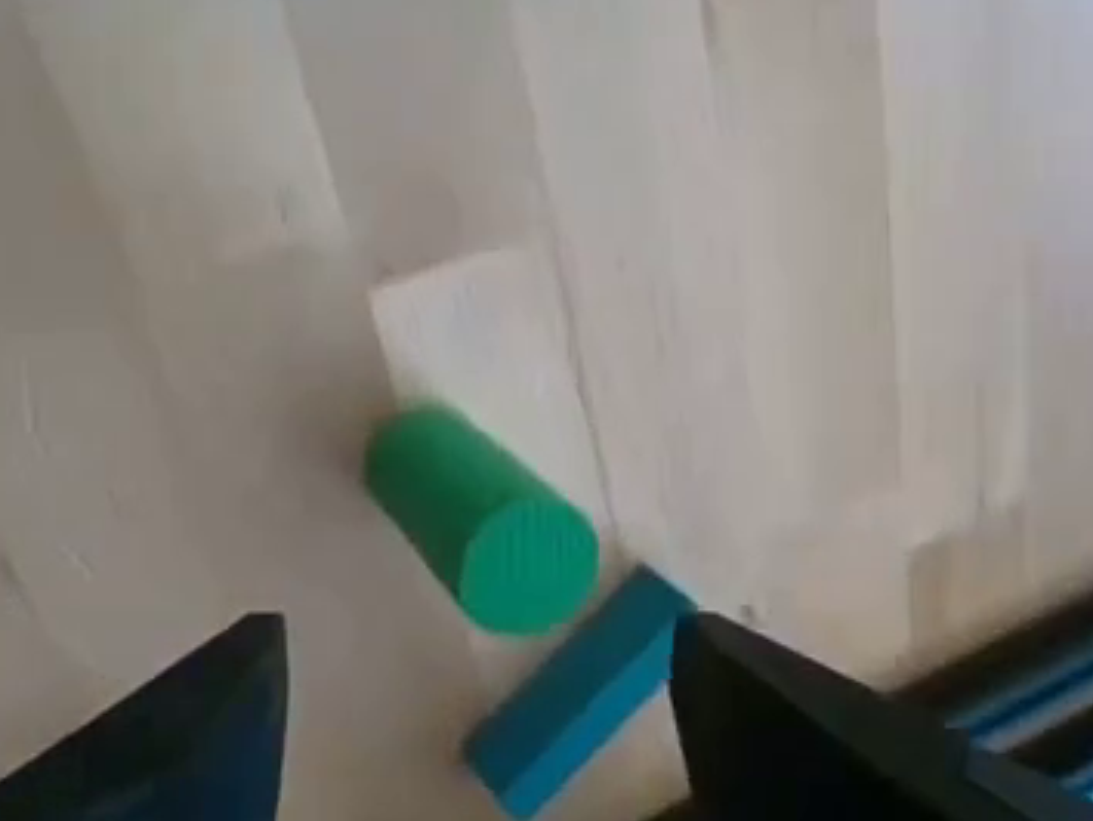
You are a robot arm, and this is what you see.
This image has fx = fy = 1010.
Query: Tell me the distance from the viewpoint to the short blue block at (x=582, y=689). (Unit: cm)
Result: 26.3 cm
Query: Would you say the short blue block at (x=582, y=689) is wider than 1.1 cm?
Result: yes
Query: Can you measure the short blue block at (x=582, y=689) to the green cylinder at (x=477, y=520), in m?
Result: 0.094 m
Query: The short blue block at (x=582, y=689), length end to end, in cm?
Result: 7.3 cm
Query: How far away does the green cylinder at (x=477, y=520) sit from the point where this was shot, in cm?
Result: 18.7 cm
